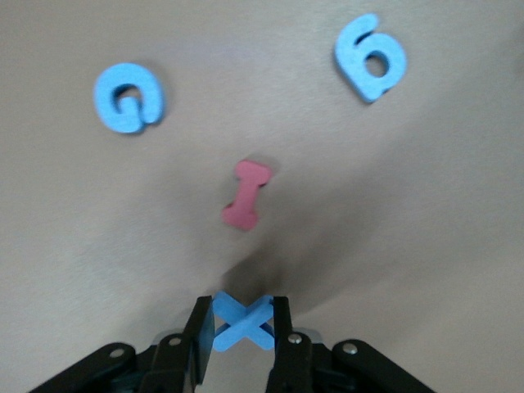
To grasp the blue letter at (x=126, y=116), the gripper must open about 33 mm.
